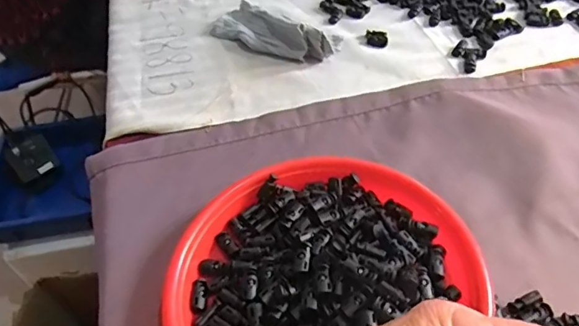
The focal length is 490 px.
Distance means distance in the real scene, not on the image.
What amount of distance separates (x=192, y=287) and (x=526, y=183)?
0.33m

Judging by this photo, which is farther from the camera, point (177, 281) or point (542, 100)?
point (542, 100)

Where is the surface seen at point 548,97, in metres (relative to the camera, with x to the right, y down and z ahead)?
(0.294, -0.075, 0.550)

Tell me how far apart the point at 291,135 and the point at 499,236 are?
238 mm

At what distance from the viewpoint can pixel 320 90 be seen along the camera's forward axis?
23.48 inches

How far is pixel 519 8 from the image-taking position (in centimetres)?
67.1

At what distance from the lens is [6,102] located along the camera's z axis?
1088 millimetres

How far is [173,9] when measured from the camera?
74.4 cm

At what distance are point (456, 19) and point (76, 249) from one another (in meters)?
0.74

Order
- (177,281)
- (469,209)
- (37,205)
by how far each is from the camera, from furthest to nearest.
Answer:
(37,205) > (469,209) > (177,281)

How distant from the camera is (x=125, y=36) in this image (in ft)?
2.27

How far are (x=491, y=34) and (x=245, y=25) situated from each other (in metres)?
0.33

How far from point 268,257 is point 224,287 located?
0.04m

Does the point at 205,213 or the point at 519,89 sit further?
the point at 519,89

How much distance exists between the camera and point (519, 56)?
2.012 feet

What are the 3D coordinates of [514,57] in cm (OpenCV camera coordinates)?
(28.4, -13.4, 61.2)

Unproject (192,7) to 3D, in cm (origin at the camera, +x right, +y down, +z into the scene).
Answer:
(-14.6, -23.4, 74.2)

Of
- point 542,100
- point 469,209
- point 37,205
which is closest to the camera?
point 469,209

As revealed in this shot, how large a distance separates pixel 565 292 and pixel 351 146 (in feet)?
0.80

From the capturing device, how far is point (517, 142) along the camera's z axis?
0.50 metres

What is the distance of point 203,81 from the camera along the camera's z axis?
2.062 ft

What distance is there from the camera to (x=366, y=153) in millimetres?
528

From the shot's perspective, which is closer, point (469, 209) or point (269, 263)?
point (269, 263)
